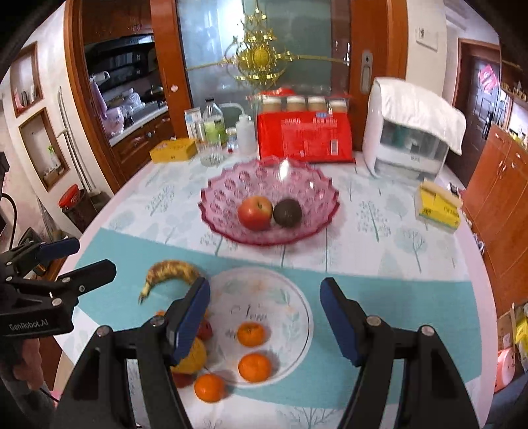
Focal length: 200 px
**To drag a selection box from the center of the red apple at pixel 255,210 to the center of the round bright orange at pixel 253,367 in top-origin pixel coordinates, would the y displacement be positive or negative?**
positive

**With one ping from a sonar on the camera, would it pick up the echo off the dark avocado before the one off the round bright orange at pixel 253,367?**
no

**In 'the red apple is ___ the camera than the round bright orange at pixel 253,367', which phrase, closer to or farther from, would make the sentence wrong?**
closer to

